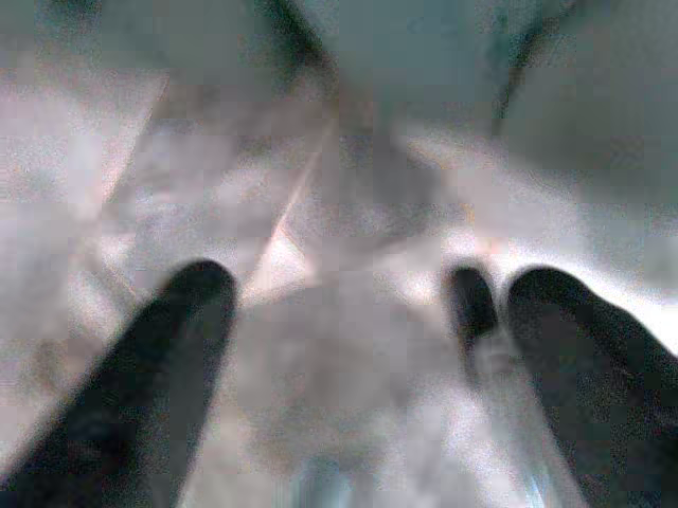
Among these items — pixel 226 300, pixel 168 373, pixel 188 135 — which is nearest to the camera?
pixel 168 373

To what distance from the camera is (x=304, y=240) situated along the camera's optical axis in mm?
661

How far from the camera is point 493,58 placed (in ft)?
0.738

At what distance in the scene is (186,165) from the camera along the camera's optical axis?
70.3 cm

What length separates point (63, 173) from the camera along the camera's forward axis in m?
0.790

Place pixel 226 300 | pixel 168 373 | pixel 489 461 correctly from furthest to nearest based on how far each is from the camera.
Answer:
pixel 489 461 > pixel 226 300 > pixel 168 373

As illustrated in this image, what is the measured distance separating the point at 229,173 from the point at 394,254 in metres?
0.294

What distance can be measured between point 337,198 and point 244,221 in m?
0.155

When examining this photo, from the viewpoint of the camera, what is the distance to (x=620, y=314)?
0.076m

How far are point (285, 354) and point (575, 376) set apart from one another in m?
0.617

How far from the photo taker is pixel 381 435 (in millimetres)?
633

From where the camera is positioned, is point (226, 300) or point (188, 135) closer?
point (226, 300)

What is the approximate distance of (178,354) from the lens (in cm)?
6.8

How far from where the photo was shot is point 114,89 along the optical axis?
775mm

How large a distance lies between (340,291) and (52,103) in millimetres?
681

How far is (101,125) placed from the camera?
2.538 ft

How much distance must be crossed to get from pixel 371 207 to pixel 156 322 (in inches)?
22.78

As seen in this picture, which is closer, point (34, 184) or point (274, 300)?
point (274, 300)

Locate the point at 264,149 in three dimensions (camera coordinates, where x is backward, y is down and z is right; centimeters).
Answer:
(-67.5, -16.5, -12.3)

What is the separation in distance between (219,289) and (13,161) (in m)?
0.980

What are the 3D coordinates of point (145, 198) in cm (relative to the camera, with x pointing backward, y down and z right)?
(-72.3, -9.5, -33.3)

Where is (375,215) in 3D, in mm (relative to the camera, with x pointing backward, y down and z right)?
(-639, -58, 49)
